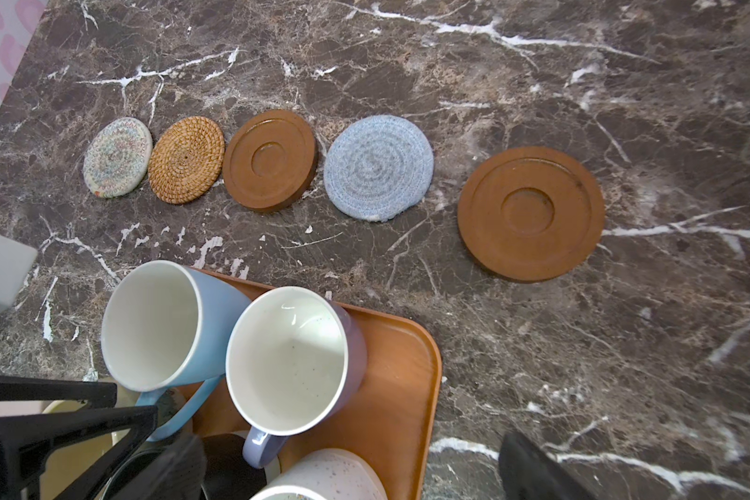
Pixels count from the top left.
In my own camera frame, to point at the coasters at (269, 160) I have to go up.
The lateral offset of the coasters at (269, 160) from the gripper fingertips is 82 mm to the left.
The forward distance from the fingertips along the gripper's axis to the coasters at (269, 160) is 296 mm.
